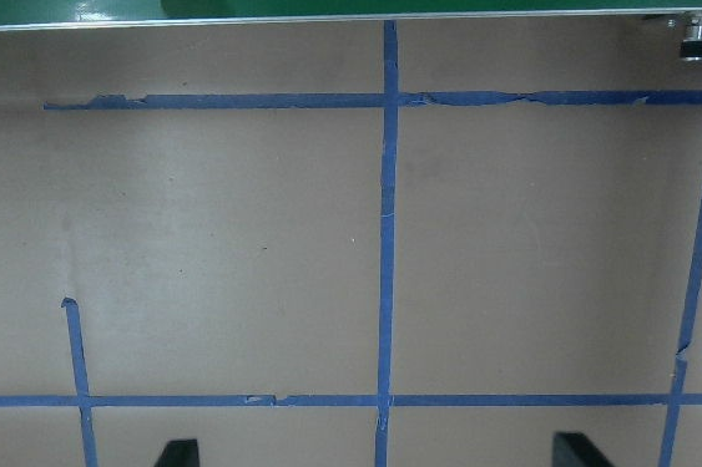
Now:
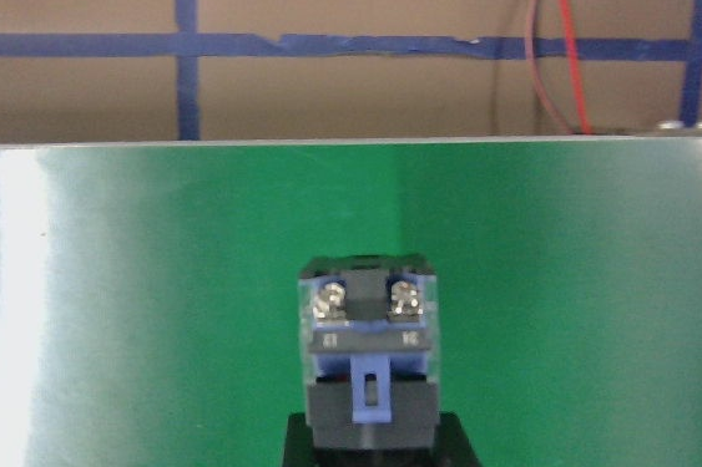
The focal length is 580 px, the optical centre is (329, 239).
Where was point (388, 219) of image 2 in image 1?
out of view
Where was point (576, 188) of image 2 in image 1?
out of view
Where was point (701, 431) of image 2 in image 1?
out of view
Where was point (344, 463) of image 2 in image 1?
out of view
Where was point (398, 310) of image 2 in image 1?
out of view
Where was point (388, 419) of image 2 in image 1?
out of view
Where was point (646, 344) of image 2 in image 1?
out of view
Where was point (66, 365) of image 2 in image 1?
out of view
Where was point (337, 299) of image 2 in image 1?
out of view
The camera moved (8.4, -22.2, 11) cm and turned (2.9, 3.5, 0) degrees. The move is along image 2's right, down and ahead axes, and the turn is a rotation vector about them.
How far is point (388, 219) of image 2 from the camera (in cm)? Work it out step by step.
Match in image 1: out of view, so can't triangulate
Depth ≈ 21.1 cm
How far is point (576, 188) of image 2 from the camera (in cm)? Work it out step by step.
Match in image 1: out of view, so can't triangulate
Depth ≈ 21.2 cm
